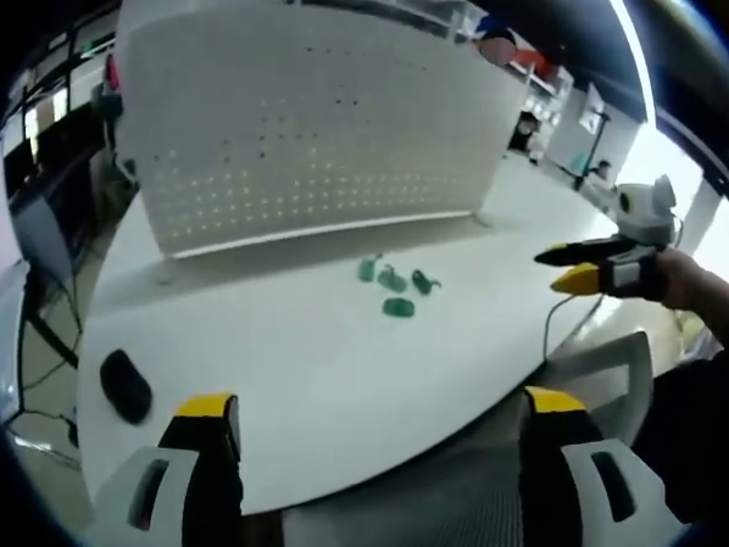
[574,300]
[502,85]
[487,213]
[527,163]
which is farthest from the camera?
[527,163]

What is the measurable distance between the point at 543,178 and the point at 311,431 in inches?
69.08

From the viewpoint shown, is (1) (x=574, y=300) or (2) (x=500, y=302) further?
(1) (x=574, y=300)

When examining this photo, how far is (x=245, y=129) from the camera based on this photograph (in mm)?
282

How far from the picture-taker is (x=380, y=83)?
0.307m

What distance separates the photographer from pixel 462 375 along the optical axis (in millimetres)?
301

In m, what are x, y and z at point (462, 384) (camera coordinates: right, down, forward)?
(0.123, 0.141, 0.292)

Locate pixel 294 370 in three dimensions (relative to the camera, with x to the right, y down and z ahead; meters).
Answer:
(-0.082, 0.112, 0.277)

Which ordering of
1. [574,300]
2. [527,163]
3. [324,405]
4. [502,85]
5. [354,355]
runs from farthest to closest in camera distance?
[527,163]
[574,300]
[502,85]
[354,355]
[324,405]

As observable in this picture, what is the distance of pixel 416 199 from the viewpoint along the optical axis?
1.681ft

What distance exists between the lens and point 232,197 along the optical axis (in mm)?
344

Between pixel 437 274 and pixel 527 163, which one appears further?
pixel 527 163

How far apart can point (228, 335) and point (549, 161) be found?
99.53 inches

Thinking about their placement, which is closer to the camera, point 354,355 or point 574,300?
point 354,355

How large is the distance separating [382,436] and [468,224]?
0.512m

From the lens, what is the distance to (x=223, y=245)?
392 mm

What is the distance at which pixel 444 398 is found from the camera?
0.276 meters

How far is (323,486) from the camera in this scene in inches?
7.42

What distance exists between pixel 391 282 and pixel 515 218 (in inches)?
21.08

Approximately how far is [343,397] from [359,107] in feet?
1.267

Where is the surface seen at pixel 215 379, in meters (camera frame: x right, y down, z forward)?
(-0.175, 0.122, 0.248)

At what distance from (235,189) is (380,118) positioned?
245 mm

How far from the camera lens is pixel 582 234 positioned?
0.760 meters
